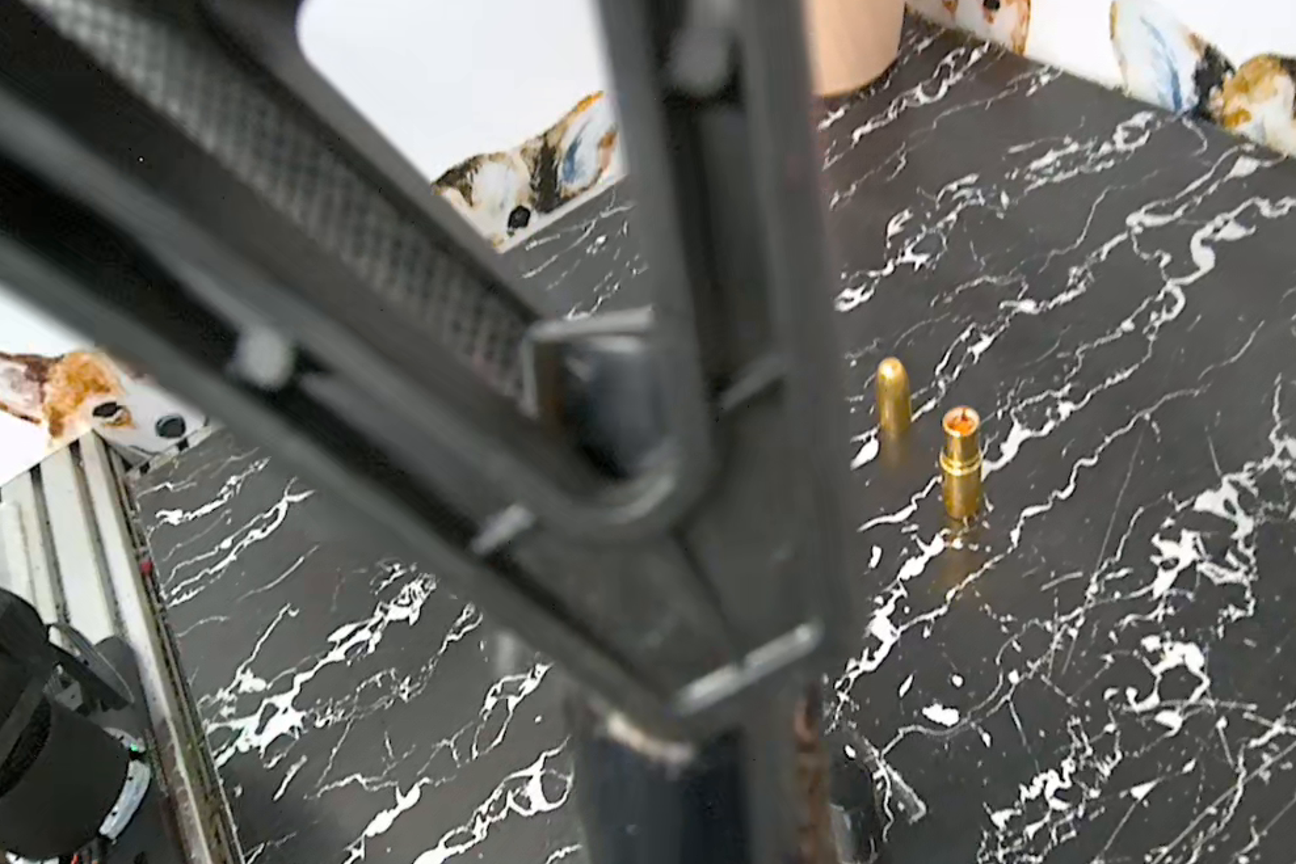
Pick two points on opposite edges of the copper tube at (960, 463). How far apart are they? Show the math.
True size ≈ 5.6 cm
Edges: (959, 407), (963, 521)
Size in pixels = √((963 − 959)² + (521 − 407)²) = 114 px
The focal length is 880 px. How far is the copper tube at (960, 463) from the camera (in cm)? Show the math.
Distance from the camera = focal length × true size / size in pixels = 880 × 5.6 / 114 = 43.2 cm
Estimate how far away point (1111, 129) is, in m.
0.594
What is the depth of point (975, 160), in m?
0.611
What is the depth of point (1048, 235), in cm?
55.1
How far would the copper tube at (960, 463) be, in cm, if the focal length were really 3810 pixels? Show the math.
Distance from the camera = focal length × true size / size in pixels = 3810 × 5.6 / 114 = 187.2 cm
